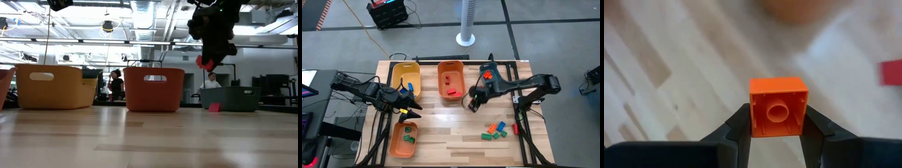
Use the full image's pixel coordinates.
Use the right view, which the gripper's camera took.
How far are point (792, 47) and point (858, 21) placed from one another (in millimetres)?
86

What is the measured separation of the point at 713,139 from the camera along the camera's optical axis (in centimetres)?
6.0

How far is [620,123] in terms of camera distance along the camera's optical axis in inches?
11.67

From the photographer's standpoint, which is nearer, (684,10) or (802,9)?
(802,9)

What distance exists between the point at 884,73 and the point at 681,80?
296 mm

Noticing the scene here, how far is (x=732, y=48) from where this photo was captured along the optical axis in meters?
0.232

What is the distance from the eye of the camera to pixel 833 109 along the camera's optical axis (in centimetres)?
20.2

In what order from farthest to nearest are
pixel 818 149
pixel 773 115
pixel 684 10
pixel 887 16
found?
pixel 684 10 > pixel 887 16 > pixel 773 115 > pixel 818 149

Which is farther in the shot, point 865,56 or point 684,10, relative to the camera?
point 684,10

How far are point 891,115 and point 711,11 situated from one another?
11.38 inches

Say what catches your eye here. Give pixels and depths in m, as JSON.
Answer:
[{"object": "orange-red block", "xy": [778, 100], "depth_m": 0.084}]

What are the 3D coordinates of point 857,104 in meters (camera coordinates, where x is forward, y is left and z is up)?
(0.195, -0.135, -0.025)

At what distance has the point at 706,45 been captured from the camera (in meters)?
0.242

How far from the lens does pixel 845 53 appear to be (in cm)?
19.5

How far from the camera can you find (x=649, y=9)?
26.4 cm

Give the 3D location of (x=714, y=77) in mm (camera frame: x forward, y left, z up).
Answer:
(242, 63, 13)

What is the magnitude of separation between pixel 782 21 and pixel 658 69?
8.95 inches

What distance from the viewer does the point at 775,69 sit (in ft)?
0.715
